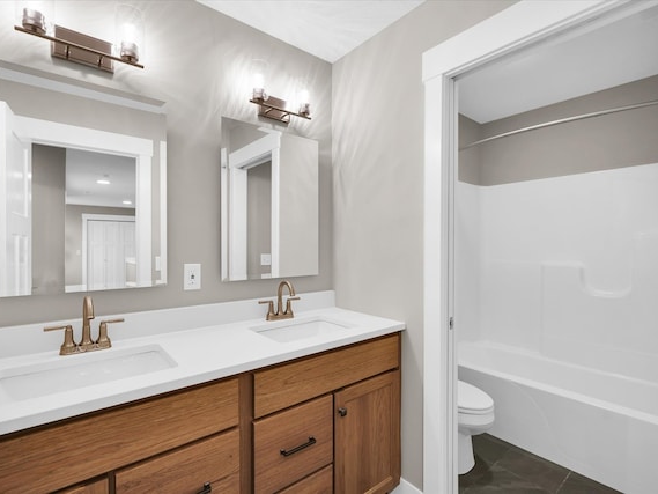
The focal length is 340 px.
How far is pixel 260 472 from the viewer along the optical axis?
1.18 meters

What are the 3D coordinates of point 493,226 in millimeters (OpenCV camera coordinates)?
(1351, -171, 2791)

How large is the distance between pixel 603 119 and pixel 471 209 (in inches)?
39.0

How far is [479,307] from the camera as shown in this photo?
283 centimetres

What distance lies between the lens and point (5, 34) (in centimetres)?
119

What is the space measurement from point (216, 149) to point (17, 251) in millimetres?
883

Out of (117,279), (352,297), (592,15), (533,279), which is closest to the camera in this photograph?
(592,15)

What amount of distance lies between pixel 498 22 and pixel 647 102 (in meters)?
1.33

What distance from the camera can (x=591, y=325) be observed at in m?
2.31

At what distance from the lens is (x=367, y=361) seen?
1534 millimetres

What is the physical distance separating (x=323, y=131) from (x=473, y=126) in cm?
126

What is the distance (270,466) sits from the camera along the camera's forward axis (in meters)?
1.20

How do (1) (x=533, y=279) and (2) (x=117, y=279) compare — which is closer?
(2) (x=117, y=279)

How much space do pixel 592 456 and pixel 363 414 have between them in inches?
51.6

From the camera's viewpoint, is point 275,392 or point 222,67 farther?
point 222,67

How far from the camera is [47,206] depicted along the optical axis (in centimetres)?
126

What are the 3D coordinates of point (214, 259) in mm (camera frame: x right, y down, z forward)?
(-569, 63, 1671)

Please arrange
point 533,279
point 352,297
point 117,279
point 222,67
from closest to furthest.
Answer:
1. point 117,279
2. point 222,67
3. point 352,297
4. point 533,279

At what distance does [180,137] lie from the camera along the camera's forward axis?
157 centimetres

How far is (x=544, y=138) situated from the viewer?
2497 millimetres

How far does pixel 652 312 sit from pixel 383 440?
1.82 m

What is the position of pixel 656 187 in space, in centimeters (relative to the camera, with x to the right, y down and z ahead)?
(196, -35, 204)

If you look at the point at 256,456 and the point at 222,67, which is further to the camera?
the point at 222,67
